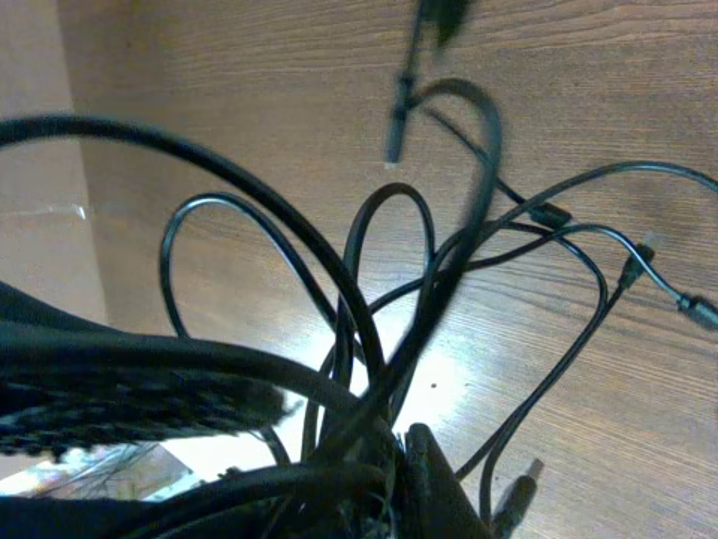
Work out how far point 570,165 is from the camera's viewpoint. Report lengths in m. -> Approximately 0.280 m.
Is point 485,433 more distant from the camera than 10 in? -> Yes.
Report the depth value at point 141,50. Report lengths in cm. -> Approximately 60.8 cm.
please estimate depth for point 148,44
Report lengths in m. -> Approximately 0.591 m.
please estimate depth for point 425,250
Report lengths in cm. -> Approximately 36.8 cm.
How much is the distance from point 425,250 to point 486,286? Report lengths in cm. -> Approximately 5.6 cm.
